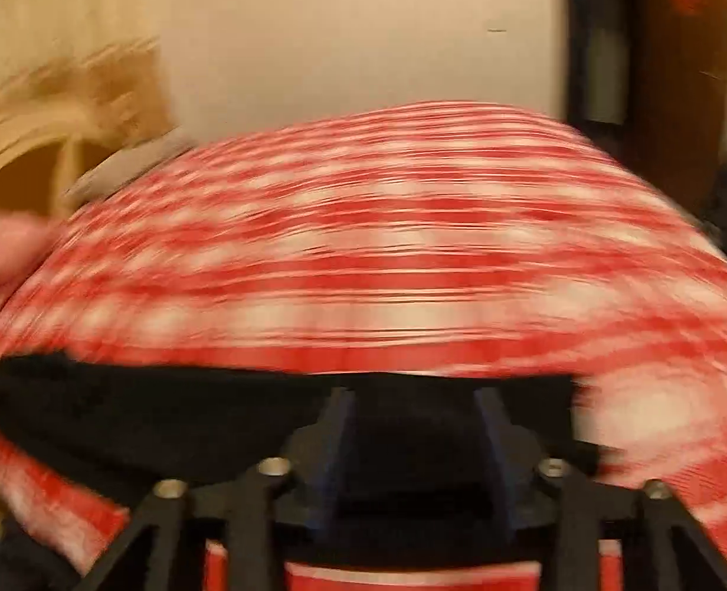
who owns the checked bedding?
the photo doesn't show who owns it, so i can't tell.
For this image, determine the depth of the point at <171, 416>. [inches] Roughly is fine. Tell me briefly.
Roughly 12 inches.
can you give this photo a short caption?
a gripper reaches toward a dark piece of fabric lying on checked cloth.
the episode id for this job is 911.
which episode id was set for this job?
the episode id is 911.
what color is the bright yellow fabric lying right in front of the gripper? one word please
black
